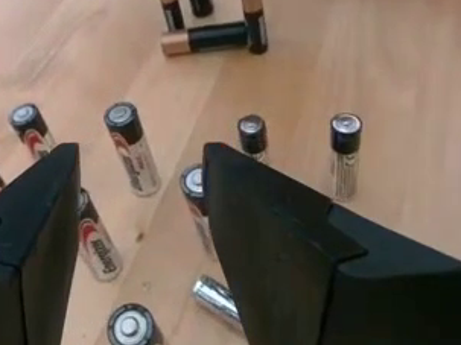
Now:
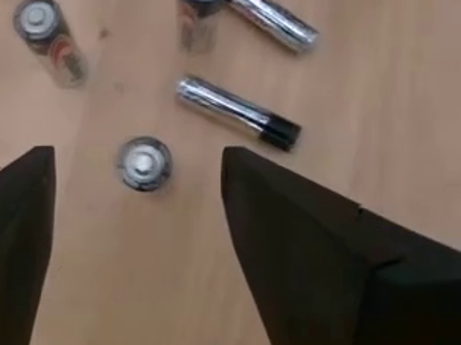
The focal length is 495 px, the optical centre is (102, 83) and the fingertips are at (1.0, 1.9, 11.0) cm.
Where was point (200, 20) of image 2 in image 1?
[204, 218]
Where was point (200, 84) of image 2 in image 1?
[213, 285]
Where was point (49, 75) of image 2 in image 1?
[86, 265]
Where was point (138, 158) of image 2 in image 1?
[126, 322]
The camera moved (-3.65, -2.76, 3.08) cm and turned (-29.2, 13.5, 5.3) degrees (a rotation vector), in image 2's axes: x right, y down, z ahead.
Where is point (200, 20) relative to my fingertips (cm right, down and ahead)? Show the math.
Same point in image 1: (204, 218)
Lens distortion: small
Corrected for the turn = (204, 218) rotated by (29.2, -13.5, -5.3) degrees = (83, -45)
Shift in x = 83 - 200 = -117 px
Pixels from centre = 83 - 102 = -19 px
Depth = (focal length · move right - pixels from centre · move ahead) / shift = (495 · (-3.65) - (-19) · 3.08) / (-117) = (-1806.75 - (-58.52)) / (-117) = -1748.23 / (-117) = 14.9 cm
Right of the camera = (x - centre x) · depth / focal length = (200 - 102) · 14.9 / 495 = 2.9 cm
Down from the camera = (y - centre y) · depth / focal length = (20 - 83) · 14.9 / 495 = -1.9 cm
Offset = (right, down, depth) - fingertips = (2.9, -1.9, 14.9) - (1.0, 1.9, 11.0) = (1.9, -3.8, 3.9) cm
Would closing now pinch that exact spot? no
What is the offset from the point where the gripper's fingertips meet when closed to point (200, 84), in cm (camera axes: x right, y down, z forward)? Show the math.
Same point in image 1: (213, 285)
Lens distortion: small
Corrected for the turn = (213, 285) rotated by (29.2, -13.5, -5.3) degrees = (94, 15)
Shift in x = 94 - 200 = -106 px
Pixels from centre = 94 - 102 = -8 px
Depth = (focal length · move right - pixels from centre · move ahead) / shift = (495 · (-3.65) - (-8) · 3.08) / (-106) = (-1806.75 - (-24.64)) / (-106) = -1782.11 / (-106) = 16.8 cm
Right of the camera = (x - centre x) · depth / focal length = (200 - 102) · 16.8 / 495 = 3.3 cm
Down from the camera = (y - centre y) · depth / focal length = (84 - 83) · 16.8 / 495 = 0.0 cm
Offset = (right, down, depth) - fingertips = (3.3, 0.0, 16.8) - (1.0, 1.9, 11.0) = (2.3, -1.9, 5.8) cm
Would closing now pinch that exact spot? no
